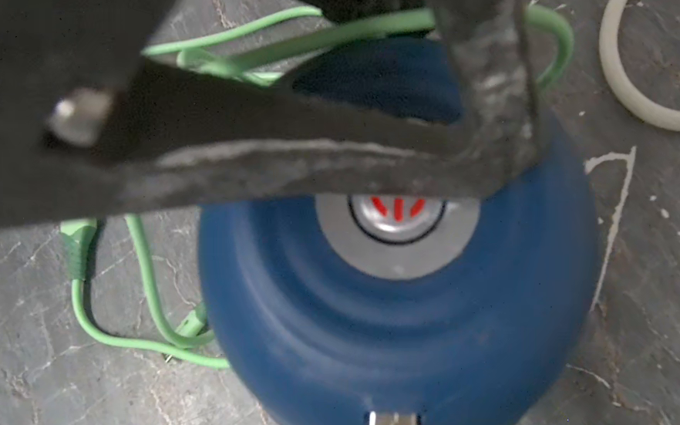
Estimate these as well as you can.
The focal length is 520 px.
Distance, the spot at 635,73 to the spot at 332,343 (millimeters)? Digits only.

192

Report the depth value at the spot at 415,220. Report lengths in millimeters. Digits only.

93

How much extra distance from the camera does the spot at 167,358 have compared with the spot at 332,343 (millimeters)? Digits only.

125

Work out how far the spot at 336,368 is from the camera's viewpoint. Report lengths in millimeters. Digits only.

86

